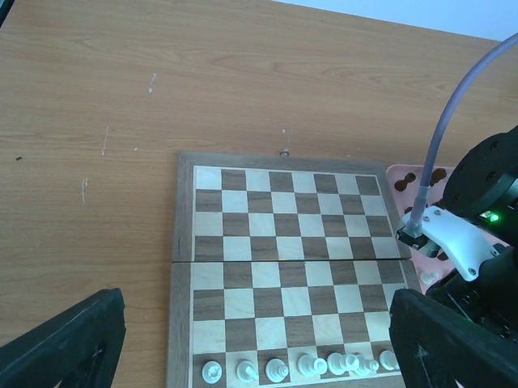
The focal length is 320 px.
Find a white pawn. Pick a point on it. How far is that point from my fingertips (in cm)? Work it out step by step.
Where the fingertips would meet: at (258, 309), depth ≈ 9.5 cm
White pawn: at (310, 365), depth ≈ 30.3 cm
Ahead = object depth − fingertip depth = 30.3 − 9.5 = 20.8 cm
Right of the fingertips ≈ 5.2 cm
Down from the fingertips ≈ 13.0 cm
Distance = √(ahead² + right² + down²) = √(20.8² + 5.2² + 13.0²) = 25.1 cm
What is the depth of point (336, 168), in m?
0.434
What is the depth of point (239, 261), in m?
0.345
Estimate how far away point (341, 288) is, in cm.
35.3
